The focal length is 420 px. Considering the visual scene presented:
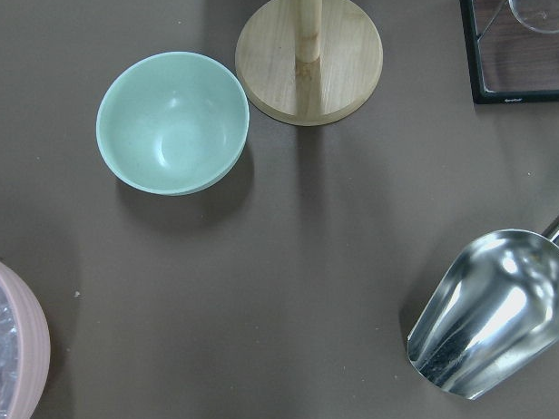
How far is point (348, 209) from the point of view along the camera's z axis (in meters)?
0.396

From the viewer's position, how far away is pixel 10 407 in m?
0.278

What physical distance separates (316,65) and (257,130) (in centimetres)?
8.8

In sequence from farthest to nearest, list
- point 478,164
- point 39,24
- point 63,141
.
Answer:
point 39,24 > point 63,141 > point 478,164

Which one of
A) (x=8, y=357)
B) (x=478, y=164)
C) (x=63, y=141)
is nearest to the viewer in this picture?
(x=8, y=357)

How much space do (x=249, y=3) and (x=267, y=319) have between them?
33.3 cm

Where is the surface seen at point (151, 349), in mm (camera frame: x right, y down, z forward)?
(-115, 126, 378)

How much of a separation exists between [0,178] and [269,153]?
10.78 inches

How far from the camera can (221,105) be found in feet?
1.305

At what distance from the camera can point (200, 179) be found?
0.388m

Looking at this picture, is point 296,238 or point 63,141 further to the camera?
point 63,141

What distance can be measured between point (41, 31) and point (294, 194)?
337 mm

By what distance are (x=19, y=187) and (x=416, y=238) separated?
15.38 inches

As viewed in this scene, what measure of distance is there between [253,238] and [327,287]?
8.2 cm

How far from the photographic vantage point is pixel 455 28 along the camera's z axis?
1.421 ft

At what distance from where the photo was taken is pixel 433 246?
38.4 cm

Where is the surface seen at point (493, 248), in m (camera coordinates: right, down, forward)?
(0.180, 0.032, 0.352)

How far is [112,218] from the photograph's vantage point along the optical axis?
408mm

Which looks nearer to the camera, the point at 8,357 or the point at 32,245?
the point at 8,357

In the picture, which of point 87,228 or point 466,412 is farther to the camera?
point 87,228

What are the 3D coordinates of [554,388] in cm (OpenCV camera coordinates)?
(23.0, 15.0, 35.0)

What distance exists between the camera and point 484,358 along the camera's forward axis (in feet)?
1.120

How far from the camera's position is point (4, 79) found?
450mm
